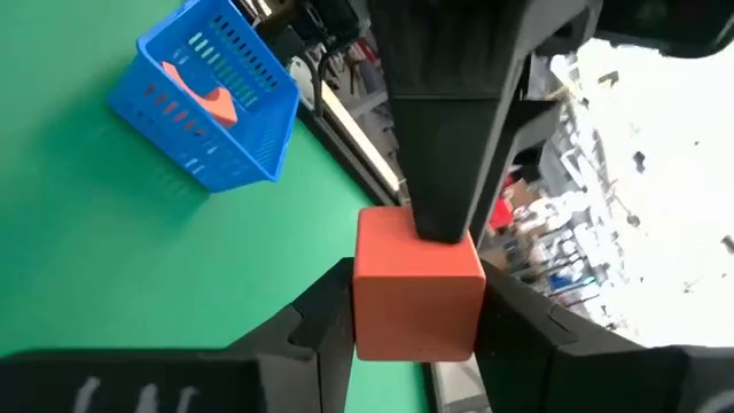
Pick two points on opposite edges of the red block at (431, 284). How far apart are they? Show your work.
Physical size ≈ 2.9 cm
Edges: (353, 282), (484, 286)
Apparent size = √((484 − 353)² + (286 − 282)²) = 131 px
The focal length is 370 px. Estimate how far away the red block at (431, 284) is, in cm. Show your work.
Distance from the camera = focal length × physical size / apparent size = 370 × 2.9 / 131 = 8.2 cm
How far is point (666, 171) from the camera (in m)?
3.278
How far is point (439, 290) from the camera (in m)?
0.085
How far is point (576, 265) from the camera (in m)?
3.597
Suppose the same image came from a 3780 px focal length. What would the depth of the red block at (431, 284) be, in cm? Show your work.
Distance from the camera = focal length × physical size / apparent size = 3780 × 2.9 / 131 = 83.7 cm
